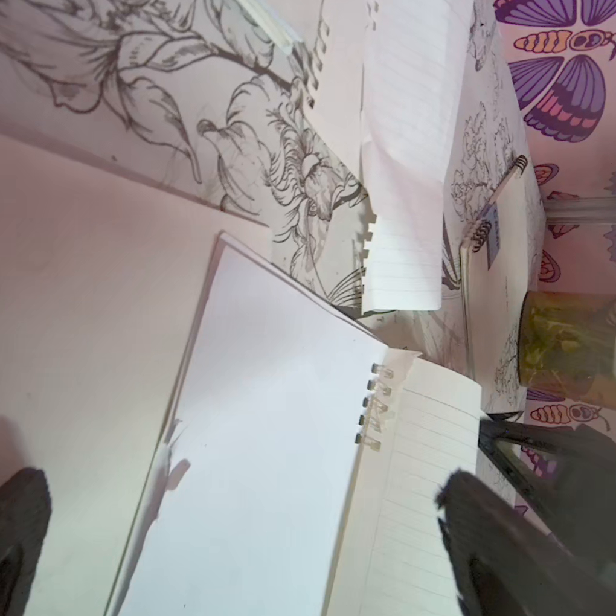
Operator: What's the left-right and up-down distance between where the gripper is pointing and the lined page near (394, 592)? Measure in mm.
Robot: 81 mm right and 165 mm down
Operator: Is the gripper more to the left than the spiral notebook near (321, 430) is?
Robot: Yep
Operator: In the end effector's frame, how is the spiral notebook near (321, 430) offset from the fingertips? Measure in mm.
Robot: 38 mm right, 78 mm down and 88 mm forward
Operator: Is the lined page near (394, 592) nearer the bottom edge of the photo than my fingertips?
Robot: Yep
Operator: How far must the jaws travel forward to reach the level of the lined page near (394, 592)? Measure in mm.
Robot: 61 mm
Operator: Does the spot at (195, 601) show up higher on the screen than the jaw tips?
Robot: Nope
